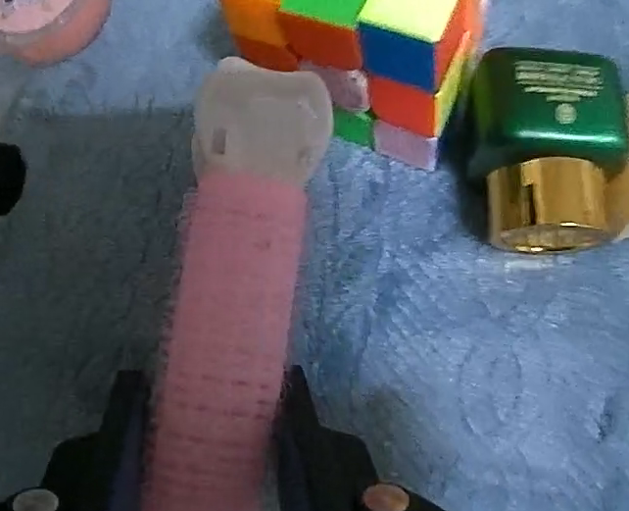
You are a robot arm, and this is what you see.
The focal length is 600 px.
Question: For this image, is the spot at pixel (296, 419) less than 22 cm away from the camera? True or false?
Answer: True.

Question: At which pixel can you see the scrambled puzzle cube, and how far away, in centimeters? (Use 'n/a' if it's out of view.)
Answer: (362, 8), 11 cm

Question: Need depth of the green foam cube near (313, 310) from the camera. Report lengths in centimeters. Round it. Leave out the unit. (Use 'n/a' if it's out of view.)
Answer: n/a

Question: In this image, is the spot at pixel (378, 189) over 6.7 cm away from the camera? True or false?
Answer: True.

